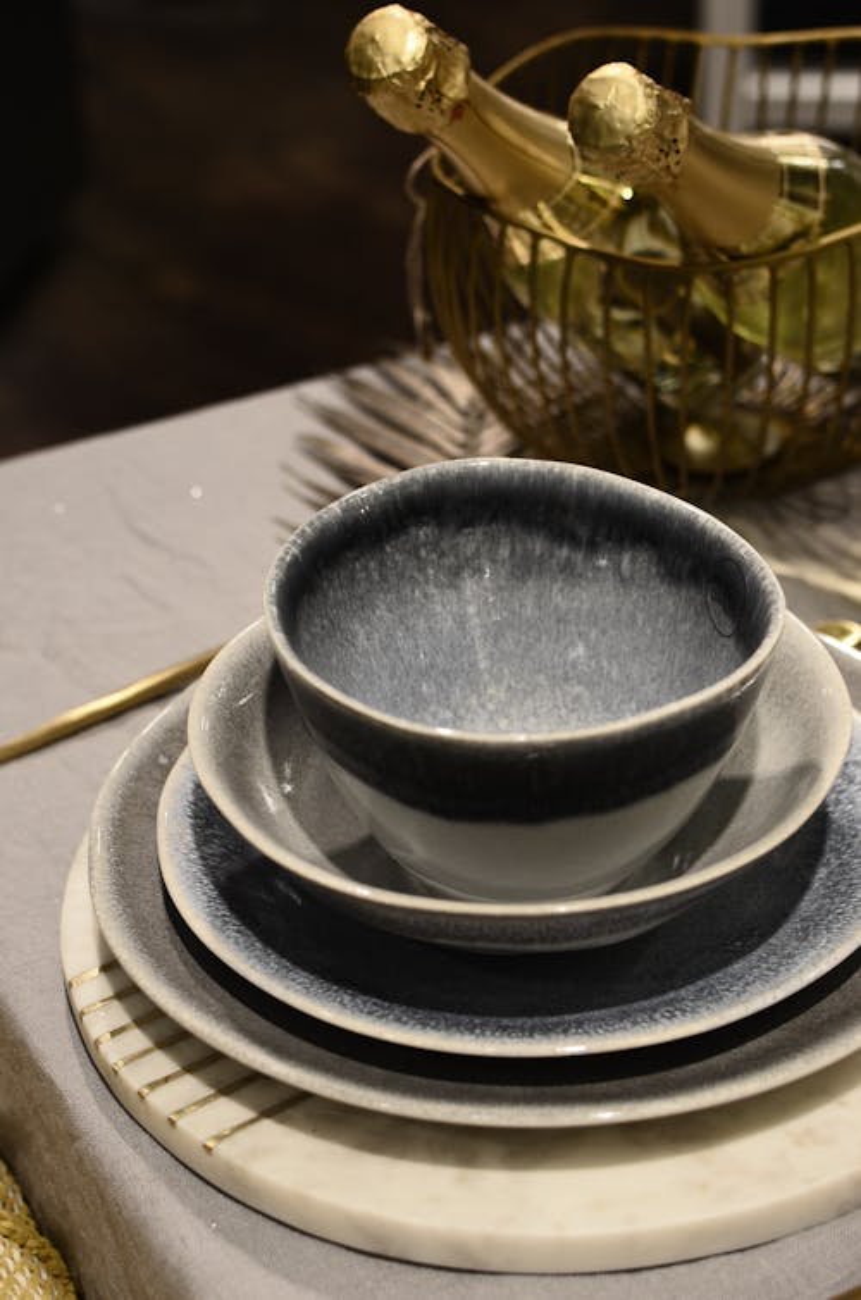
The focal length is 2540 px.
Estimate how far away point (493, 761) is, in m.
0.70
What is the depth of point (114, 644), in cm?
102.2
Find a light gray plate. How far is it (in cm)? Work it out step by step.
Pixel: (379, 889)
Endpoints: (214, 801), (823, 796)
Size in pixels = √((823 - 214)² + (801 - 796)²) = 609 px
Physical size ≈ 18.7 cm
Depth = focal length · physical size / size in pixels = 2540 · 18.7 / 609 = 78.0 cm
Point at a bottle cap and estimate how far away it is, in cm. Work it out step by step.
Pixel: (629, 126)
Endpoints: (581, 81), (677, 171)
Size in pixels = √((677 - 581)² + (171 - 81)²) = 132 px
Physical size ≈ 4.7 cm
Depth = focal length · physical size / size in pixels = 2540 · 4.7 / 132 = 90.4 cm
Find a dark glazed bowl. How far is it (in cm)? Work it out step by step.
Pixel: (524, 667)
Endpoints: (271, 636), (756, 693)
Size in pixels = √((756 - 271)² + (693 - 636)²) = 488 px
Physical size ≈ 15.5 cm
Depth = focal length · physical size / size in pixels = 2540 · 15.5 / 488 = 80.7 cm
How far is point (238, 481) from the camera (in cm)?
117.4
